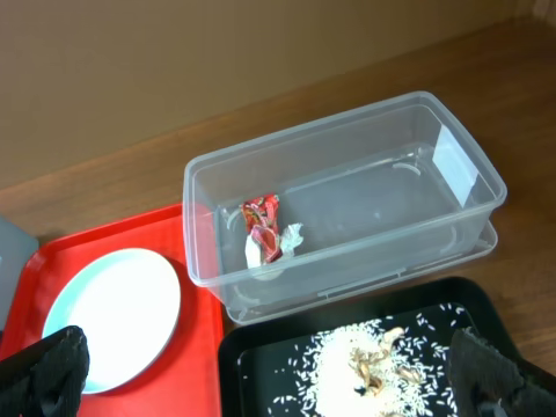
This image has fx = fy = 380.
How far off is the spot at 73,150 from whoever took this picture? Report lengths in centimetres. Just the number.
67.0
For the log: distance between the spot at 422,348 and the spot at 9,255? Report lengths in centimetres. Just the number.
54.9
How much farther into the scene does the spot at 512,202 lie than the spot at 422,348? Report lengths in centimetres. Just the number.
8.1
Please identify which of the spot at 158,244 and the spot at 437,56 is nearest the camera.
spot at 158,244
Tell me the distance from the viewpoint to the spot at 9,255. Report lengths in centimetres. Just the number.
52.1
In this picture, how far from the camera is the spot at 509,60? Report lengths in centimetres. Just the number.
61.3
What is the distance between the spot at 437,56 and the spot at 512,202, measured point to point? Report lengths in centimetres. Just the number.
32.6
